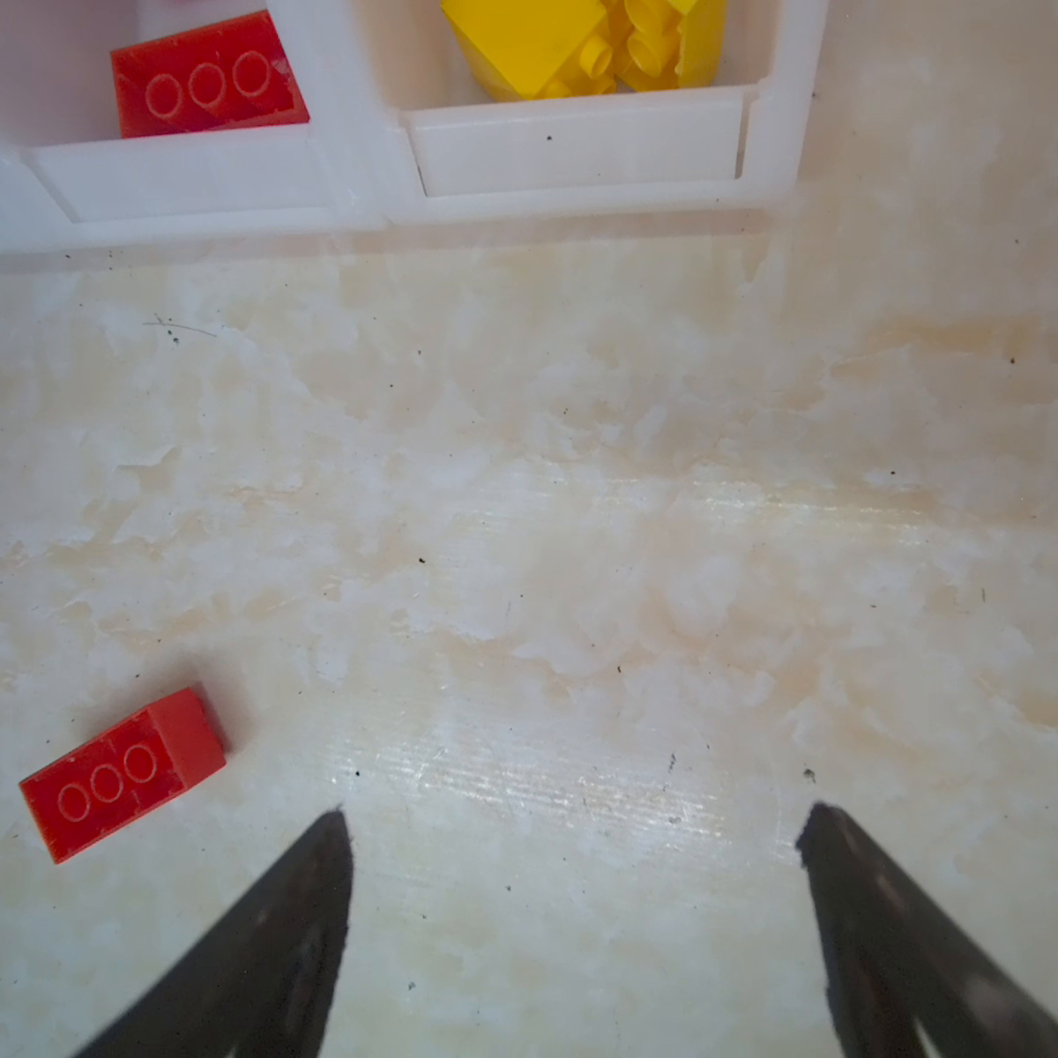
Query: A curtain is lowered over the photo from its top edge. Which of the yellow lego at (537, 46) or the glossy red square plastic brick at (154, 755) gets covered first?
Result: the yellow lego
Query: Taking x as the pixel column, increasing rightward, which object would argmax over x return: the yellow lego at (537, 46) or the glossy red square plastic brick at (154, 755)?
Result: the yellow lego
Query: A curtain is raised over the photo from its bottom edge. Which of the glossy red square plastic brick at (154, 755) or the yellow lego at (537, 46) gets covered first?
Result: the glossy red square plastic brick
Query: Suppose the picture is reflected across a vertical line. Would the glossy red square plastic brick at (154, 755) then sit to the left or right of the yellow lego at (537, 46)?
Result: right
